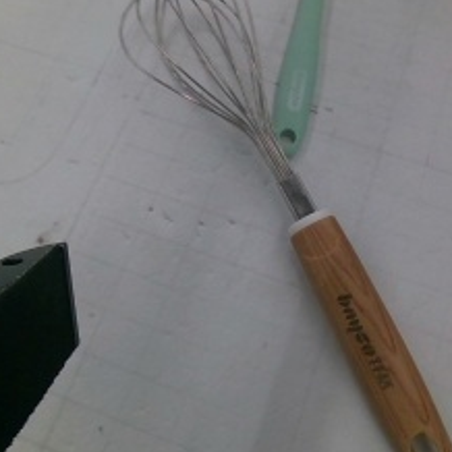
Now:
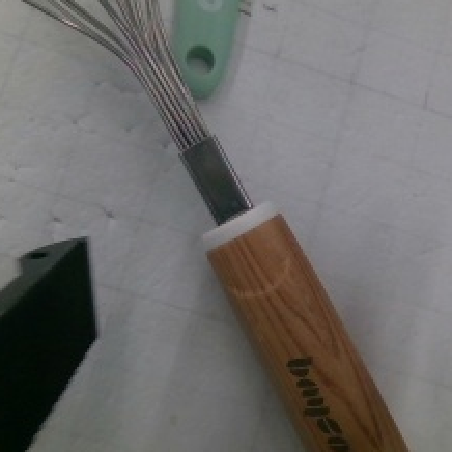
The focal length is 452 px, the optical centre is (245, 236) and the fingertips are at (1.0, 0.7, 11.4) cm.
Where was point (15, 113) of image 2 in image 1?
[181, 164]
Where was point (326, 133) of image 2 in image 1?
[363, 180]
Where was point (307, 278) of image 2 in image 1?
[349, 250]
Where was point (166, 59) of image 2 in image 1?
[270, 132]
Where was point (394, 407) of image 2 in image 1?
[408, 342]
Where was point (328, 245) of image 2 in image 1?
[364, 245]
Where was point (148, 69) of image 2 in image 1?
[259, 140]
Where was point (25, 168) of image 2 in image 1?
[185, 194]
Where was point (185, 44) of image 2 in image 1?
[279, 128]
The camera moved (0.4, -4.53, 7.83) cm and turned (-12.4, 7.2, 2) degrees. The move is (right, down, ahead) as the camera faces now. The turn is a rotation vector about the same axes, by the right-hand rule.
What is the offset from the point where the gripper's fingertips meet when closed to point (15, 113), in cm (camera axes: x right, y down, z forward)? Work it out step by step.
Same point in image 1: (181, 164)
Lens distortion: small
With the camera's turn undone = (181, 164) rotated by (12.4, -7.2, -2) degrees = (111, 58)
Shift in x = 111 - 15 = 96 px
Pixels from centre = 111 - 245 = -134 px
Depth = (focal length * move right - pixels from centre * move ahead) / shift = (452 * 0.4 - (-134) * 7.83) / 96 = (180.8 - (-1049.22)) / 96 = 1230.02 / 96 = 12.8 cm
Right of the camera = (x - centre x) * depth / focal length = (15 - 245) * 12.8 / 452 = -6.5 cm
Down from the camera = (y - centre y) * depth / focal length = (113 - 236) * 12.8 / 452 = -3.5 cm
Offset = (right, down, depth) - fingertips = (-6.5, -3.5, 12.8) - (1.0, 0.7, 11.4) = (-7.5, -4.2, 1.4) cm
Would closing now pinch that exact spot? no
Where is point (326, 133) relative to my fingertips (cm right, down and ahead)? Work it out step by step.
Same point in image 1: (363, 180)
Lens distortion: small
With the camera's turn undone = (363, 180) rotated by (12.4, -7.2, -2) degrees = (305, 76)
Shift in y = 76 - 133 = -57 px
Pixels from centre = 76 - 236 = -160 px
Depth = (focal length * move down - pixels from centre * move ahead) / shift = (452 * (-4.53) - (-160) * 7.83) / (-57) = (-2047.56 - (-1252.8)) / (-57) = -794.76 / (-57) = 13.9 cm
Right of the camera = (x - centre x) * depth / focal length = (326 - 245) * 13.9 / 452 = 2.5 cm
Down from the camera = (y - centre y) * depth / focal length = (133 - 236) * 13.9 / 452 = -3.2 cm
Offset = (right, down, depth) - fingertips = (2.5, -3.2, 13.9) - (1.0, 0.7, 11.4) = (1.5, -3.9, 2.5) cm
Would closing now pinch that exact spot? no
